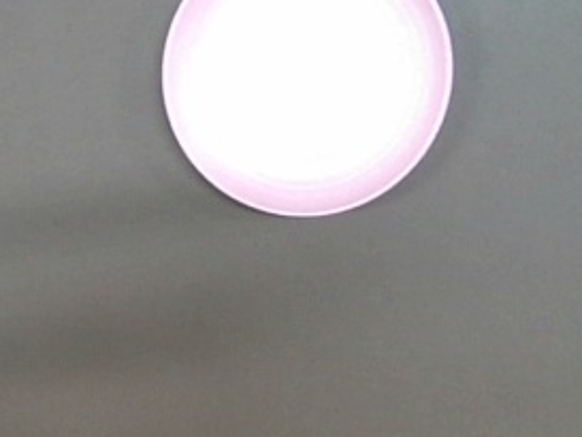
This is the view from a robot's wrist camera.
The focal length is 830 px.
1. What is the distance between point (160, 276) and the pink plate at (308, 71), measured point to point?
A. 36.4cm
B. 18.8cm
B
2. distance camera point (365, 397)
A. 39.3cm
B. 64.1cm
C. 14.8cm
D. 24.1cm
B
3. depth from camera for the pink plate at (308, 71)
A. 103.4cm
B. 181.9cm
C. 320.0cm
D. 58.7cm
D
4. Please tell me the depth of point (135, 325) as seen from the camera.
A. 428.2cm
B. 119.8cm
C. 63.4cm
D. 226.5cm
C
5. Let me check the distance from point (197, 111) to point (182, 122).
1.3cm.
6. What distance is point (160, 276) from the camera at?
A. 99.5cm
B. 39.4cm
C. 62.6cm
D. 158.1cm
C
